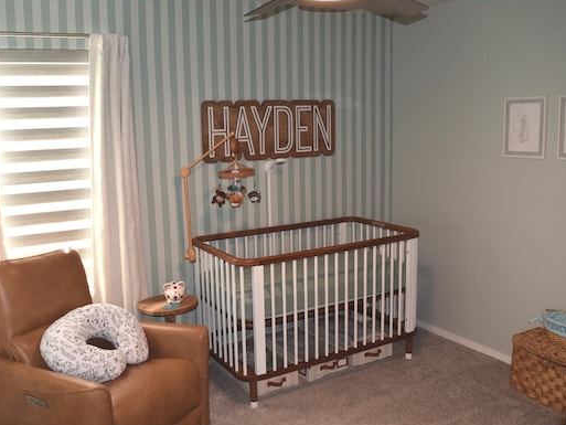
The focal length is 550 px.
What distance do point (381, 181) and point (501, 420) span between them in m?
2.05

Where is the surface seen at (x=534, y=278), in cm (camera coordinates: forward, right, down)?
(358, 159, 42)

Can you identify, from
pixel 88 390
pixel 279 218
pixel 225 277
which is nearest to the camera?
pixel 88 390

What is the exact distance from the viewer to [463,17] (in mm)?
3811

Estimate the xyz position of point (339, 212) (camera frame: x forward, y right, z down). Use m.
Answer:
(4.35, 0.44, 0.00)

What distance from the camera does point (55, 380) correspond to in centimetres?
228

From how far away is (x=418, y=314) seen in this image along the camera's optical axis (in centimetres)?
446

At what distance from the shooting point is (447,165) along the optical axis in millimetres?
4063

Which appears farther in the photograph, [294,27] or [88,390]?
[294,27]

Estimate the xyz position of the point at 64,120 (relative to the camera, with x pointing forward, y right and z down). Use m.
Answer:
(3.18, -1.27, -0.53)

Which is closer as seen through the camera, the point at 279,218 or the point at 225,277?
the point at 225,277

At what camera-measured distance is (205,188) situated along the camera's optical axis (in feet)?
12.2

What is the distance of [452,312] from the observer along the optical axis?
4.15 metres

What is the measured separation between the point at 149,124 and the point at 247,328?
140 centimetres

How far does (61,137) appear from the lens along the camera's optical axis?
3187 mm

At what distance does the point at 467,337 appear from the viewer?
405 centimetres

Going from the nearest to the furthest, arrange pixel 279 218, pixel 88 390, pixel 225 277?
pixel 88 390, pixel 225 277, pixel 279 218

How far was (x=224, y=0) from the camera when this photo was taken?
361 cm

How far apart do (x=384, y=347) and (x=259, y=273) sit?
4.04 feet

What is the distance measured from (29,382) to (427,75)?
3313mm

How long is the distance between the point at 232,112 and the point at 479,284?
209 centimetres

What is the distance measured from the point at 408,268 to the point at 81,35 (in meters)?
2.49

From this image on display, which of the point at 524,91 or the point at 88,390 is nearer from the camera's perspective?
the point at 88,390
